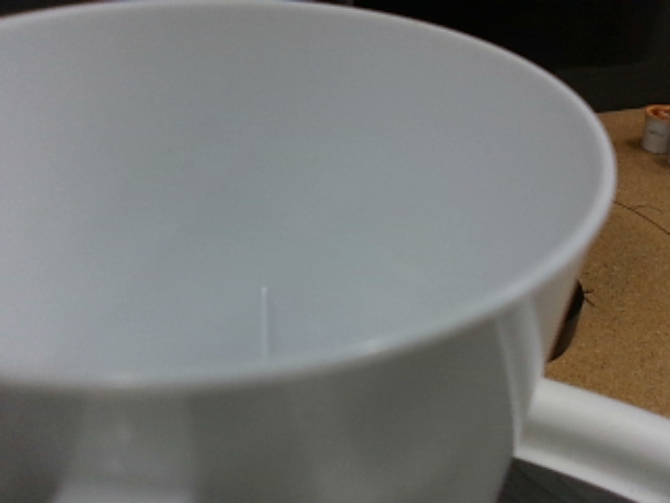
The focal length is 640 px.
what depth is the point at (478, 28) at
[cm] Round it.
33 cm
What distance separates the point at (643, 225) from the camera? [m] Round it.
0.60 m
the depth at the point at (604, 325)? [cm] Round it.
46 cm
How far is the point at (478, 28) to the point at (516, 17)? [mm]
21 mm
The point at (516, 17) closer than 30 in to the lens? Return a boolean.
True
